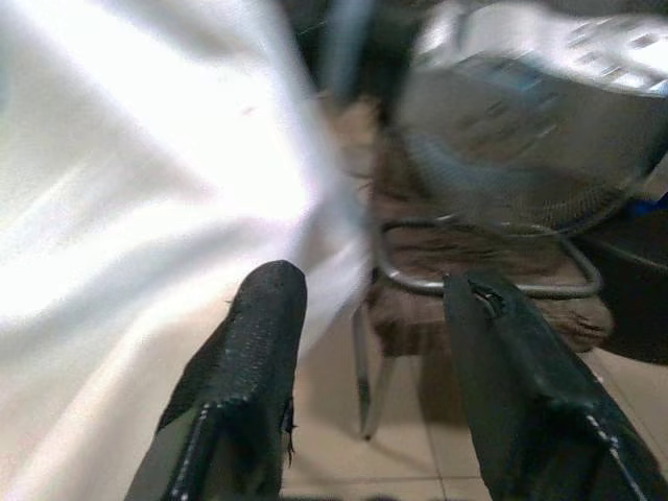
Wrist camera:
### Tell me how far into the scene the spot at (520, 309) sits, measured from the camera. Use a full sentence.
The camera is separated from the spot at (520, 309) by 8 cm.

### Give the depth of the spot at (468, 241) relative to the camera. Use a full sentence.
The camera is separated from the spot at (468, 241) by 84 cm.

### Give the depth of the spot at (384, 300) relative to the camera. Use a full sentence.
Looking through the camera, the spot at (384, 300) is about 70 cm away.

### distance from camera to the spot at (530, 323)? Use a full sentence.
Looking through the camera, the spot at (530, 323) is about 7 cm away.

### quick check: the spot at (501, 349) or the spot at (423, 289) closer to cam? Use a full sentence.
From the camera's viewpoint, the closer of the spot at (501, 349) and the spot at (423, 289) is the spot at (501, 349).

